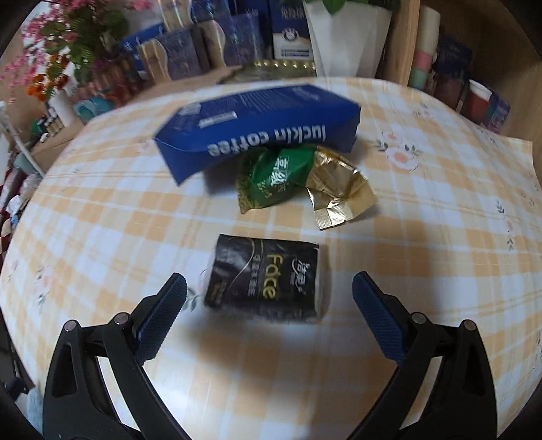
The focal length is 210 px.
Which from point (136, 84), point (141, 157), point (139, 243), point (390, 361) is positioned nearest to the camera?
point (390, 361)

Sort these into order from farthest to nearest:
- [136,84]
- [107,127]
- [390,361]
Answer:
[136,84] → [107,127] → [390,361]

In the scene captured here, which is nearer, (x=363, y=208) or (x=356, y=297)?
(x=356, y=297)

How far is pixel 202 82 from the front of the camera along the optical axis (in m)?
0.43

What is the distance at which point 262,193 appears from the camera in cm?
13.7

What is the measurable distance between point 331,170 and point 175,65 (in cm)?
61.4

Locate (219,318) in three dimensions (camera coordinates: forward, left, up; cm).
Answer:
(11.8, 3.2, -6.1)

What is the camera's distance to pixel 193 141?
0.12 meters

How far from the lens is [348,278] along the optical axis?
0.13 meters

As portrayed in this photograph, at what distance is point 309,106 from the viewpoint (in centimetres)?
13.0

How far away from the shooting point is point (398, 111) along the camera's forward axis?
243mm

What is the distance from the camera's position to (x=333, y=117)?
4.94 inches

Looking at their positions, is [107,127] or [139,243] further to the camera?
[107,127]

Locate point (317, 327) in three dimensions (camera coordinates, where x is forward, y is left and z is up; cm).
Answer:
(11.1, -2.7, -6.4)

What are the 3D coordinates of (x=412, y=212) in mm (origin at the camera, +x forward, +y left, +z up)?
(148, -119, 6)

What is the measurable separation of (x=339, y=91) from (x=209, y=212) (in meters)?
0.28

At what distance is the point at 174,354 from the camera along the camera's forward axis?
10.4 cm

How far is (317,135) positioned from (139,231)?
162 millimetres

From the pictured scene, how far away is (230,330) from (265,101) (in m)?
0.17

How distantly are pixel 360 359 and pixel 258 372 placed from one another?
6.1 centimetres

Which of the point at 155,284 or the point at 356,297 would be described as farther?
the point at 155,284

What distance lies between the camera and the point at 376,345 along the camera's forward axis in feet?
0.33

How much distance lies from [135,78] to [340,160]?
0.76 meters
